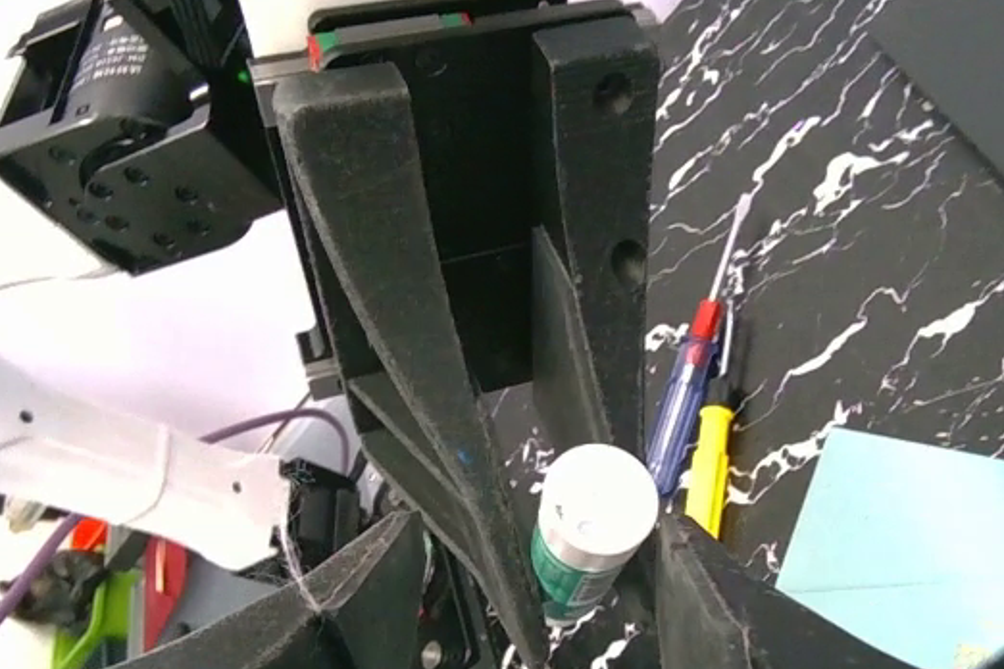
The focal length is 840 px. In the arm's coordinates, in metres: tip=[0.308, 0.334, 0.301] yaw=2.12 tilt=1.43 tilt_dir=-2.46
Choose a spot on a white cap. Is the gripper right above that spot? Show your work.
White cap: at (602, 506)
Spot straight below the gripper: (544, 531)
Offset right in the picture: about 0.014 m
Offset up in the picture: about 0.001 m
Picture right, in the arm's axes = (cos(yaw), sin(yaw)) = (cos(2.12), sin(2.12)) = (-0.522, 0.853)
Picture up, in the arm's axes = (-sin(yaw), cos(yaw)) = (-0.853, -0.522)
Move = offset right * picture right + offset up * picture up = 0.014 * (-0.522, 0.853) + 0.001 * (-0.853, -0.522) = (-0.008, 0.011) m
New position = tip + move = (0.308, 0.334) + (-0.008, 0.011) = (0.300, 0.345) m
Distance to move = sqrt((-0.008)^2 + 0.011^2) = 0.014 m
Lined up (within 0.02 m)? 0.014 < 0.02, so yes
